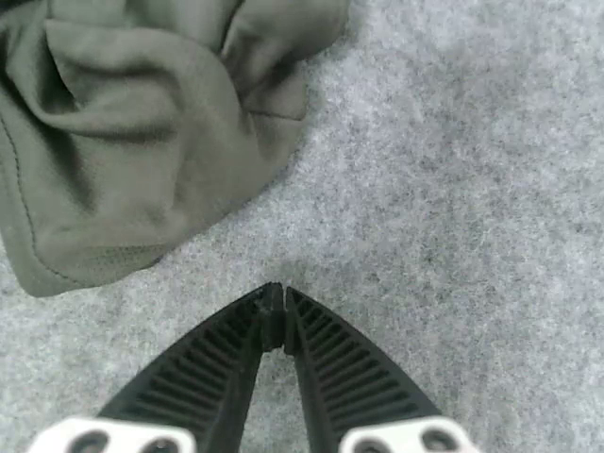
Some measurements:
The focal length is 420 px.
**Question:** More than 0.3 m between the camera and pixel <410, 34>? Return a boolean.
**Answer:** False

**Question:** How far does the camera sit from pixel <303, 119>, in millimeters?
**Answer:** 137 mm

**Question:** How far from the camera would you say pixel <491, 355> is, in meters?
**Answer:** 0.143 m

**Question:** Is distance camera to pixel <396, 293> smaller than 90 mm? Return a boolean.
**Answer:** False

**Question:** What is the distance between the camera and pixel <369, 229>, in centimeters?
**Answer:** 14.1 cm

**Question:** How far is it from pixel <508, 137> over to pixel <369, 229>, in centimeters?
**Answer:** 6.0 cm

